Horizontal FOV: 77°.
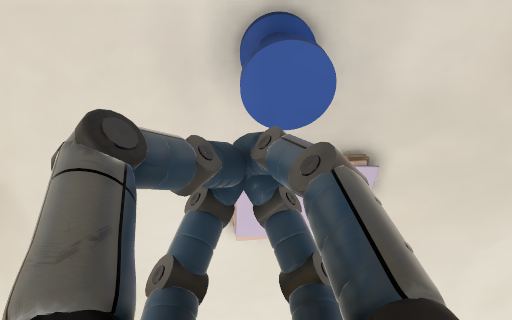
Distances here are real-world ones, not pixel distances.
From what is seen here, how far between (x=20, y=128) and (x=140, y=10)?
138 millimetres

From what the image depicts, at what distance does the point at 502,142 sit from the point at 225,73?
244mm

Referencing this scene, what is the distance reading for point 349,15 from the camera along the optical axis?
21.0 cm

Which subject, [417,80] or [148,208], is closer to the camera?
[417,80]

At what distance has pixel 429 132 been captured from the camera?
10.53 inches

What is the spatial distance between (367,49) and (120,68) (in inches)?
6.81

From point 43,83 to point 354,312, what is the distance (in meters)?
0.256

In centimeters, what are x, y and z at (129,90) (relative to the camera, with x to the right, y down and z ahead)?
(-9.2, -5.1, 23.4)

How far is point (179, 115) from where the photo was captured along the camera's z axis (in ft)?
0.814

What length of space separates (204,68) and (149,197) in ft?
0.451

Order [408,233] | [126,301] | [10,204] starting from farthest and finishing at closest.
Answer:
1. [408,233]
2. [10,204]
3. [126,301]

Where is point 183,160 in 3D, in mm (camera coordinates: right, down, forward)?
(-19, 0, 84)

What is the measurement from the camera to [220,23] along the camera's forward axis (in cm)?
20.9

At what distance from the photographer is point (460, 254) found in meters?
0.372

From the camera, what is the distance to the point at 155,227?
32.2 centimetres

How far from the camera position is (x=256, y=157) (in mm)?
102

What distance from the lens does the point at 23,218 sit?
30.7 cm

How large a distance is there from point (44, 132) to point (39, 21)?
0.087m

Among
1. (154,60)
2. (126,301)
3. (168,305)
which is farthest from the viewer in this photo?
(154,60)

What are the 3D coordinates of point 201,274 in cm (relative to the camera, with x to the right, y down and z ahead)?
(-1.8, 3.8, 10.6)

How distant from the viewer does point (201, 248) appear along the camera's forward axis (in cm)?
10.7

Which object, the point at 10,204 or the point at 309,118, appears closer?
the point at 309,118

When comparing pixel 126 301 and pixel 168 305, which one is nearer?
pixel 126 301
